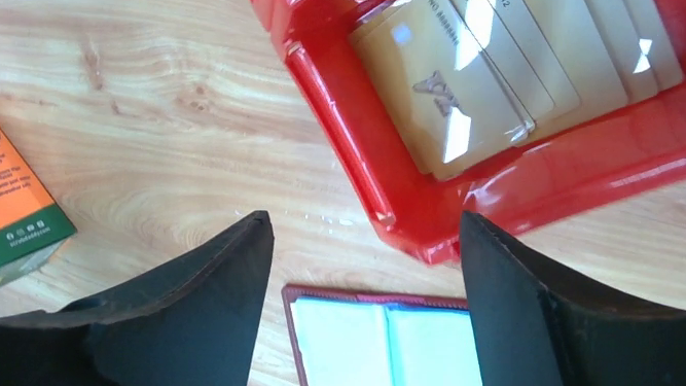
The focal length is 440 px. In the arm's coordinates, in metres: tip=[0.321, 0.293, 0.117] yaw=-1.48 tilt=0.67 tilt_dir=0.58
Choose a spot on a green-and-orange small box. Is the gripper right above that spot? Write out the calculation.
Green-and-orange small box: pixel (1, 222)
Going straight down, the gripper lands at: (419, 155)
Error right in the image ≈ -0.309 m
Error up in the image ≈ -0.068 m
Image right, in the arm's axes = (cos(yaw), sin(yaw)) = (cos(-1.48), sin(-1.48)) = (0.091, -0.996)
Image up, in the arm's axes = (-sin(yaw), cos(yaw)) = (0.996, 0.091)
Move = error right × image right + error up × image up = -0.309 × (0.091, -0.996) + (-0.068) × (0.996, 0.091) = (-0.096, 0.302) m
Goal = tip + move = (0.321, 0.293) + (-0.096, 0.302) = (0.225, 0.595) m
Length of the move = √((-0.096)² + 0.302²) = 0.317 m
Lined up (within 0.02 m)? 0.317 ≥ 0.02, so no
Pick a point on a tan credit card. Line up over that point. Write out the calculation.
Tan credit card: pixel (624, 42)
Going straight down, the gripper lands at: (419, 155)
Error right in the image ≈ 0.090 m
Error up in the image ≈ 0.057 m
Image right, in the arm's axes = (cos(yaw), sin(yaw)) = (cos(-1.48), sin(-1.48)) = (0.091, -0.996)
Image up, in the arm's axes = (-sin(yaw), cos(yaw)) = (0.996, 0.091)
Move = error right × image right + error up × image up = 0.090 × (0.091, -0.996) + 0.057 × (0.996, 0.091) = (0.065, -0.084) m
Goal = tip + move = (0.321, 0.293) + (0.065, -0.084) = (0.386, 0.209) m
Length of the move = √(0.065² + (-0.084)²) = 0.106 m
Lined up before moving (within 0.02 m)? 0.106 ≥ 0.02, so no
